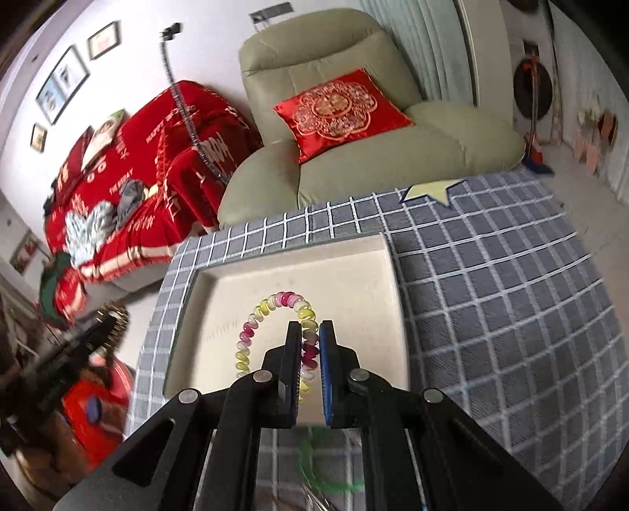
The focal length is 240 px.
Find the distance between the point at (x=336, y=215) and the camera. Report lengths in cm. Around 37.7 centimetres.
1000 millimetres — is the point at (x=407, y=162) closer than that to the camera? Yes
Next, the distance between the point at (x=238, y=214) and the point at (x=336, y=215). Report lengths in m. About 0.334 metres.
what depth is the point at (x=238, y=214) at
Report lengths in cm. Estimated at 61.3 centimetres.
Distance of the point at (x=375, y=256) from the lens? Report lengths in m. 0.299 metres from the camera.
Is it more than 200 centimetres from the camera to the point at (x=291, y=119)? No
